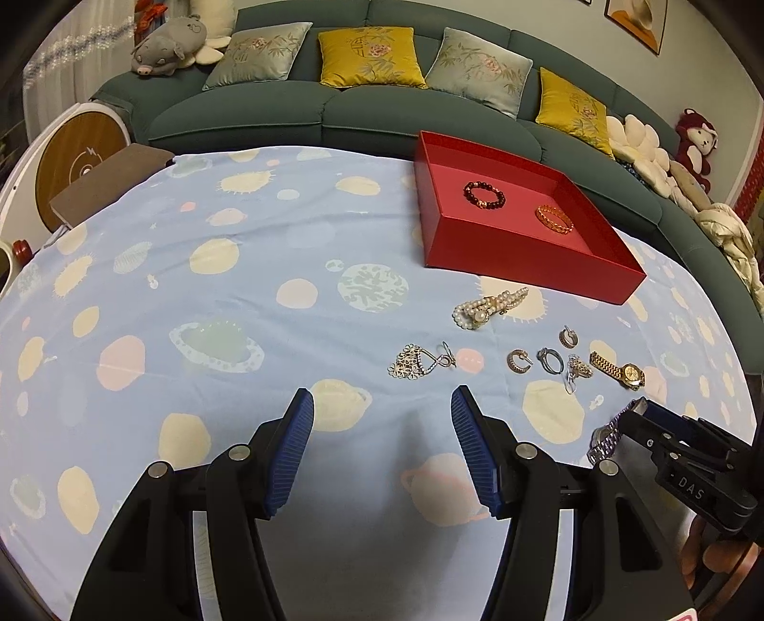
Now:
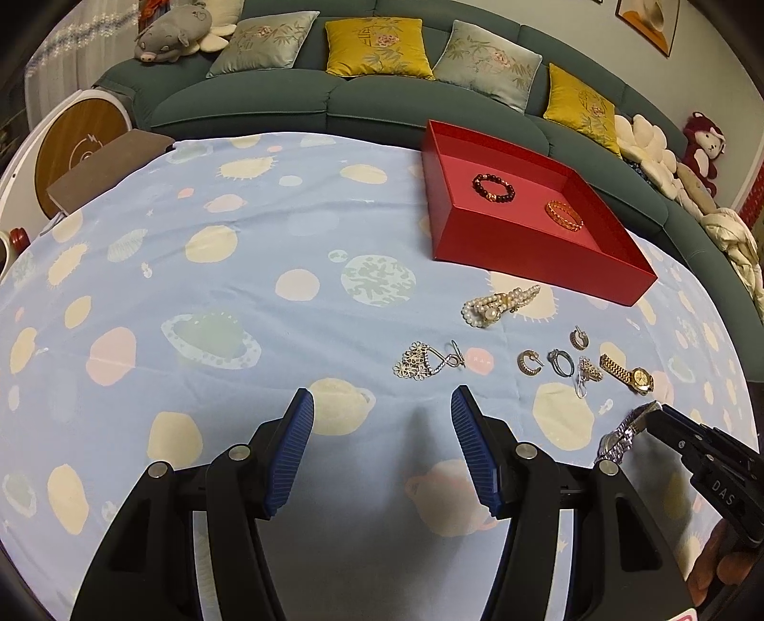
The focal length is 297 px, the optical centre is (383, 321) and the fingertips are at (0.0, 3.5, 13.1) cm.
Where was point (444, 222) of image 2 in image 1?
[434, 231]
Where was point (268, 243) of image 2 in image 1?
[268, 255]
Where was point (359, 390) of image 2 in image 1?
[356, 389]
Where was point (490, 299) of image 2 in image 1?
[480, 302]
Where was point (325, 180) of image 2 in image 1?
[322, 193]
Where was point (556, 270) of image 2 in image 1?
[545, 272]
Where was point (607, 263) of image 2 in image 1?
[596, 264]
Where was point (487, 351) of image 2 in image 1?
[477, 351]
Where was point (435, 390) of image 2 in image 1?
[428, 389]
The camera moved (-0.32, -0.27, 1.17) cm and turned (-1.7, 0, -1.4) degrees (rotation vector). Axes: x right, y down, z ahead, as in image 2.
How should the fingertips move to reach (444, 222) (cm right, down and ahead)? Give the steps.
Same point in image 1: (434, 231)
Lens distortion: small
Corrected for the turn = (434, 231) rotated by (1.7, 0, 1.4) degrees = (437, 223)
Shift in x = 437 - 444 = -7 px, too small to triangulate
Depth ~ 19.7 cm
Right of the camera ~ 4.3 cm
Down from the camera ~ -6.9 cm
Offset = (right, down, depth) - fingertips = (4.3, -6.9, 19.7) - (0.0, 3.5, 13.1) = (4.3, -10.4, 6.6) cm
If I closed now, would that point be between the fingertips? no
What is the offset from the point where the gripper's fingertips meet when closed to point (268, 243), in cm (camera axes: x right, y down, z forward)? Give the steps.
Same point in image 1: (268, 255)
Lens distortion: small
Corrected for the turn = (268, 255) rotated by (1.7, 0, 1.4) degrees = (269, 243)
Shift in x = 269 - 268 = 1 px, too small to triangulate
Depth ~ 20.8 cm
Right of the camera ~ -8.8 cm
Down from the camera ~ -5.9 cm
Offset = (right, down, depth) - fingertips = (-8.8, -5.9, 20.8) - (0.0, 3.5, 13.1) = (-8.8, -9.4, 7.7) cm
If I closed now, would that point be between the fingertips? no
